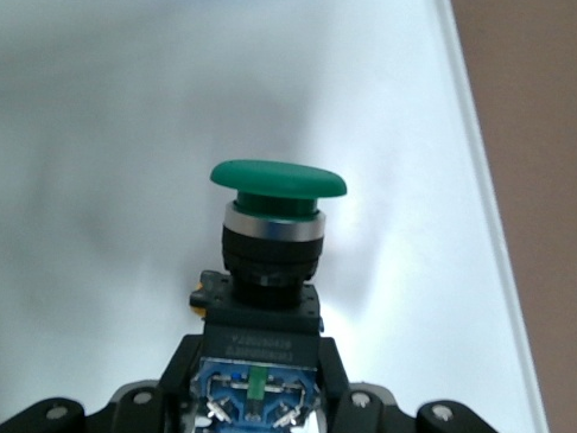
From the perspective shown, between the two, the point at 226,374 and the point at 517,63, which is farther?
the point at 517,63

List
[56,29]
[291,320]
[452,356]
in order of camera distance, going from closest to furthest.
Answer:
[291,320]
[56,29]
[452,356]

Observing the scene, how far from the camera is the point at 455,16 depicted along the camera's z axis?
0.700 ft

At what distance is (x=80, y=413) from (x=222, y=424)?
1.49 inches

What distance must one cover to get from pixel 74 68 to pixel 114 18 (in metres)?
0.028

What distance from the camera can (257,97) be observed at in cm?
20.1

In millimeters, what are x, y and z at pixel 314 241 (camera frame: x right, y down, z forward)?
(7, 7, 126)

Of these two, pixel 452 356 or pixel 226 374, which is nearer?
pixel 226 374

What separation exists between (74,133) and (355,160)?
0.125 meters

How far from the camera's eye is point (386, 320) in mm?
216

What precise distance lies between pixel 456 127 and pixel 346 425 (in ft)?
0.486

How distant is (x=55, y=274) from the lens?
20.7cm

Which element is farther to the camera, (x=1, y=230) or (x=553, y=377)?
(x=553, y=377)

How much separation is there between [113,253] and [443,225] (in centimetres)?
15.1

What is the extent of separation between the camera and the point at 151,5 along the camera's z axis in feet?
0.637

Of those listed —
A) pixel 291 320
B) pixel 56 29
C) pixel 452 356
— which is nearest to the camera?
pixel 291 320

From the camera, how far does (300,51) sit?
0.199 metres

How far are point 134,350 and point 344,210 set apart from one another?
0.115 m

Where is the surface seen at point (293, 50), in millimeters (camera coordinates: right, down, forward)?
(2, -73, 199)

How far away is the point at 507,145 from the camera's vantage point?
222 mm

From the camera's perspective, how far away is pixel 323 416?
0.126m

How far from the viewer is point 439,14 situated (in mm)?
199

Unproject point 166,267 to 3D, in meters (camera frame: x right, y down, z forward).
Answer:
(-0.055, 0.023, 0.208)
